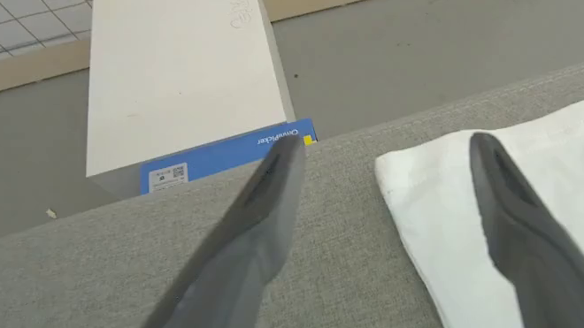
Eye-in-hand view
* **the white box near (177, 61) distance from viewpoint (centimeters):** 56.9
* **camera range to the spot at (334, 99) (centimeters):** 67.8
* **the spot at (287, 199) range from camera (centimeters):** 9.8
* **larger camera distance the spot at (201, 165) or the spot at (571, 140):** spot at (201, 165)
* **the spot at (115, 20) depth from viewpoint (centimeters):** 61.9
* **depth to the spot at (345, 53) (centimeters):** 71.0
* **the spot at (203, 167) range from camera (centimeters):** 50.4
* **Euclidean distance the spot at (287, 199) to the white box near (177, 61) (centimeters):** 51.1
